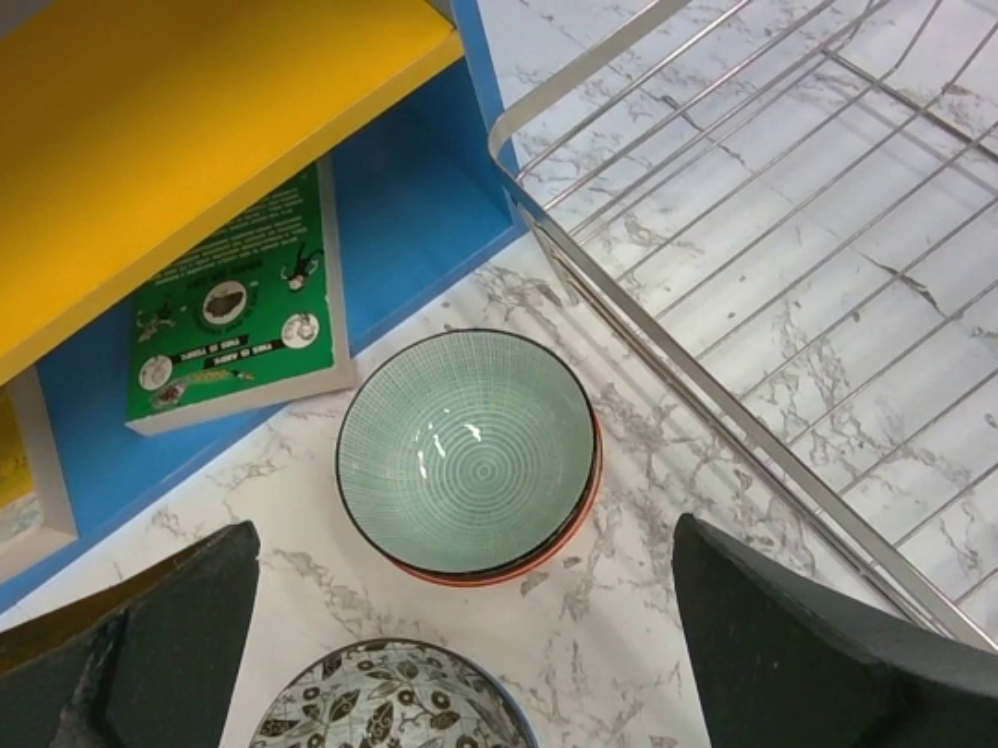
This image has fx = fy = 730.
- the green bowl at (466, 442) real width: 112 mm
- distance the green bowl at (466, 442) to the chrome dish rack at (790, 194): 229 mm
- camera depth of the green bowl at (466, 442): 355 mm
